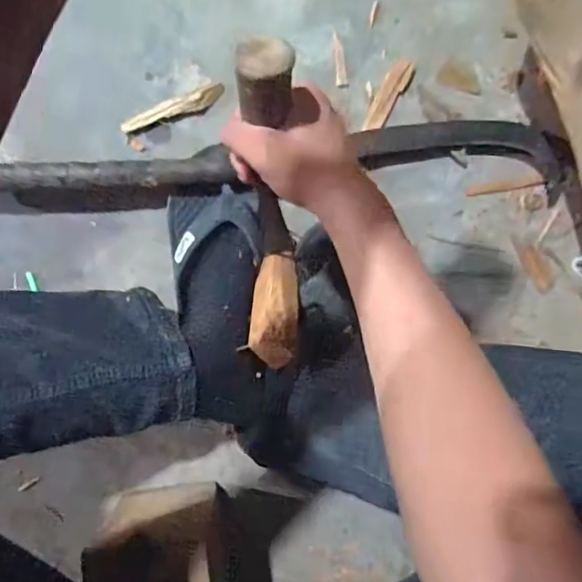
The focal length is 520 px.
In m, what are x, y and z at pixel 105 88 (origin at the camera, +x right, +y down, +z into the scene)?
(-0.213, -0.231, 0.588)

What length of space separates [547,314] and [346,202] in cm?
38.7

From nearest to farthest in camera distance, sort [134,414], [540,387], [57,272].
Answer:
[540,387] → [134,414] → [57,272]

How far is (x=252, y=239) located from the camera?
527 mm

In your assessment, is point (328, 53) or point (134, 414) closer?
point (134, 414)

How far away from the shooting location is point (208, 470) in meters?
0.581

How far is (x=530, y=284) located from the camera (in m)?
0.613

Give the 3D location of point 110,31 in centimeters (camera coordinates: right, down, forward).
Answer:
(-20.3, -28.9, 57.7)

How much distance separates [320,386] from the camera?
0.462 meters

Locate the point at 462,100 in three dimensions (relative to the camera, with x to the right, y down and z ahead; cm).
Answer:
(19.5, -21.8, 61.1)

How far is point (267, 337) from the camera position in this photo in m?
0.441

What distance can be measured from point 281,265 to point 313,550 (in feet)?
1.094

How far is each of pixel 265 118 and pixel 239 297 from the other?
23.8 cm

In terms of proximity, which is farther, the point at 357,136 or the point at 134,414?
the point at 357,136

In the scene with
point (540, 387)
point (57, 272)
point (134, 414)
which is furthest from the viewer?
point (57, 272)

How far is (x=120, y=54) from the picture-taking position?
585 mm

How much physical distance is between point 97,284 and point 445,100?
44.9 centimetres

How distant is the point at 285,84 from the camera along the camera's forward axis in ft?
1.073

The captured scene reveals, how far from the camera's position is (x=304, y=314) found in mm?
510

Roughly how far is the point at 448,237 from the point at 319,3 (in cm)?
31.4

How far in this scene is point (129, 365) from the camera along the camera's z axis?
0.434 m

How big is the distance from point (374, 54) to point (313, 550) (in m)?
0.575
